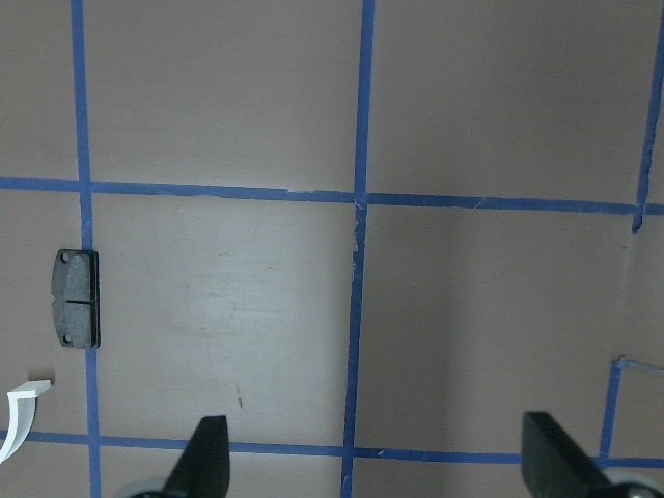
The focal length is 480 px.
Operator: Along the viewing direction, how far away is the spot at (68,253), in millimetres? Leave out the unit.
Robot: 423
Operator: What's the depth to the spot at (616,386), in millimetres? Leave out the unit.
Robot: 443
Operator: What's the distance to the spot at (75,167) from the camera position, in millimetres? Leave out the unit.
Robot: 417
